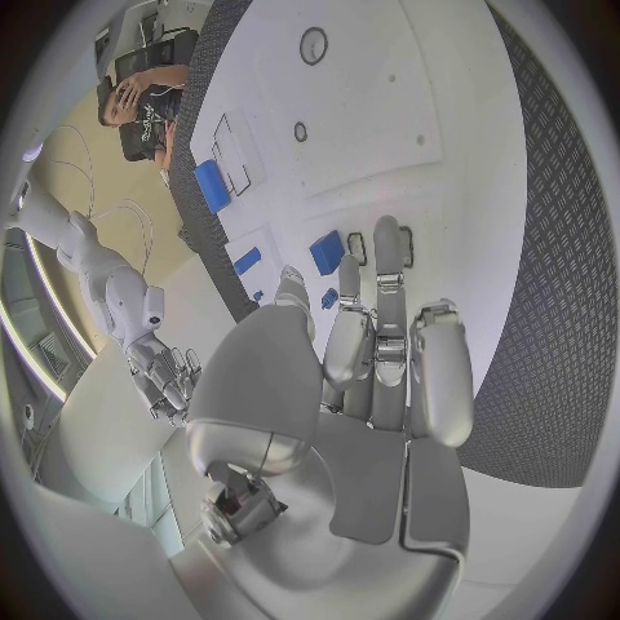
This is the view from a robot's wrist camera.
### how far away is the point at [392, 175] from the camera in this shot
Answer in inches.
3.4 inches

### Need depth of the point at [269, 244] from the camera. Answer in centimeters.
20.3 centimeters

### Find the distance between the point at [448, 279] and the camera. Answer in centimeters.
9.7 centimeters

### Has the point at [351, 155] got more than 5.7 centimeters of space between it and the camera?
Yes

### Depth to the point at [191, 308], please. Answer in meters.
1.253 meters

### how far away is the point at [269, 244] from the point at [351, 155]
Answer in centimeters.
13.6 centimeters

